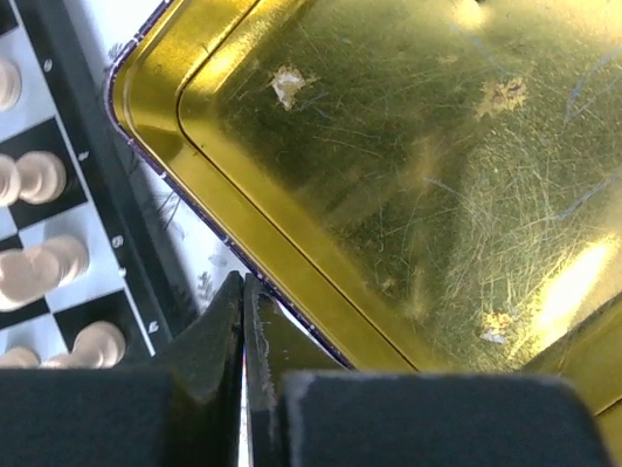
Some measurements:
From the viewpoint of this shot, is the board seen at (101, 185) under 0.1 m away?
No.
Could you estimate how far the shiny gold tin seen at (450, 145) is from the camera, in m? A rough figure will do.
0.16
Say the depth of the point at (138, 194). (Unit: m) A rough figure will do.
0.18
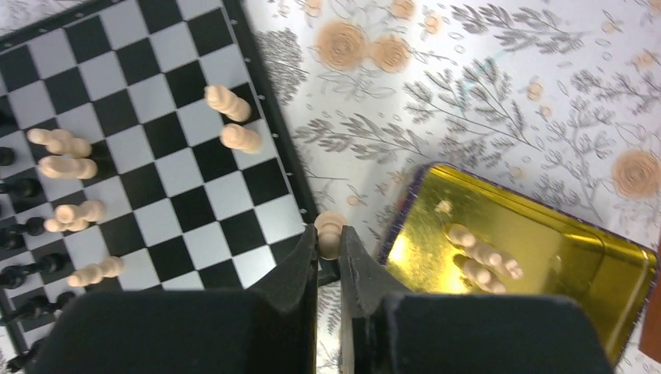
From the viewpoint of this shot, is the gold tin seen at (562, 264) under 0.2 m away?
No.
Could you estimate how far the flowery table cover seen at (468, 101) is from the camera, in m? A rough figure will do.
0.27
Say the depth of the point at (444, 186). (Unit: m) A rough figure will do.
0.27
